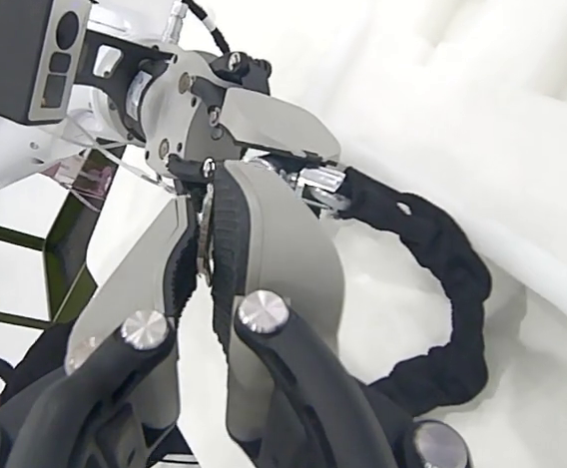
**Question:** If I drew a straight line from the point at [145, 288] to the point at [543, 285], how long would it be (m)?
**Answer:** Close to 0.172 m.

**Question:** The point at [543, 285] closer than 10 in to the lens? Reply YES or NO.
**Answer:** YES

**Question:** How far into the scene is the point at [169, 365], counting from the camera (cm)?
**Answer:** It's roughly 8.6 cm from the lens.

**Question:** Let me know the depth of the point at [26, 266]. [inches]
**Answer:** Roughly 116.7 in.

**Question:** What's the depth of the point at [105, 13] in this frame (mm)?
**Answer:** I'd say 340 mm.

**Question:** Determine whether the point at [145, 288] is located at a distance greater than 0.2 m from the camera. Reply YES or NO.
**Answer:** NO

